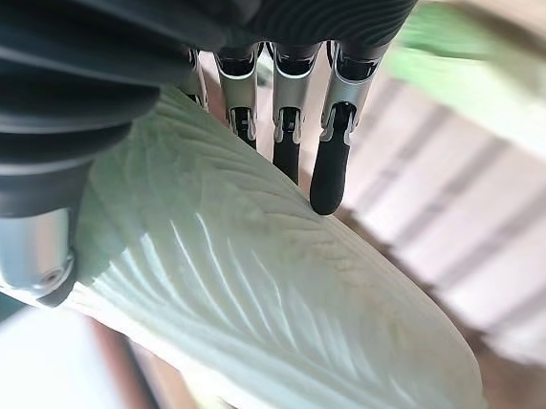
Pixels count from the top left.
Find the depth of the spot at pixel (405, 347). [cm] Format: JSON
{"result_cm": 11.5}
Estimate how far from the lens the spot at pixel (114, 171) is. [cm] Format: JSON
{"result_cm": 9.7}
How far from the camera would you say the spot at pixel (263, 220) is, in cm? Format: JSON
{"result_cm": 10.7}
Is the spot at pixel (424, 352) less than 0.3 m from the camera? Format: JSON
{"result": true}
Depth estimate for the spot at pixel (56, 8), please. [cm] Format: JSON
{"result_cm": 4.1}
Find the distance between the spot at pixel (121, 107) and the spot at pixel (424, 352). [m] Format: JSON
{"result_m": 0.127}
